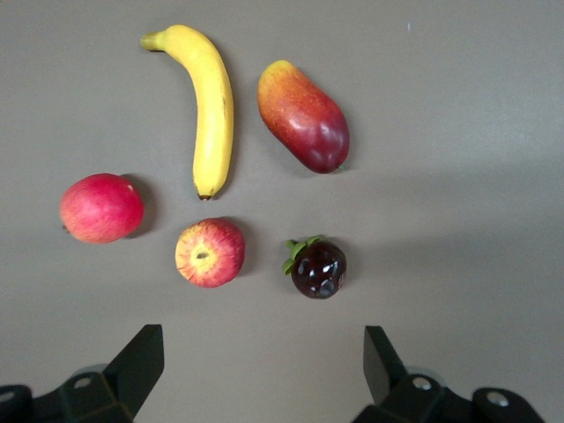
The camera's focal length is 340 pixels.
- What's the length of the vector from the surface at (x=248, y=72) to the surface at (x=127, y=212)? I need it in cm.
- 20.0 centimetres
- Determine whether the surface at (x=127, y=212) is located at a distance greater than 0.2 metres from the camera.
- yes
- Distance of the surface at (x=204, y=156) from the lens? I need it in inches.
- 13.9 inches
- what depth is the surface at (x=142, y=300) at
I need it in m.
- 0.420 metres
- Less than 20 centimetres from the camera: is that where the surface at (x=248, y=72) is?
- no
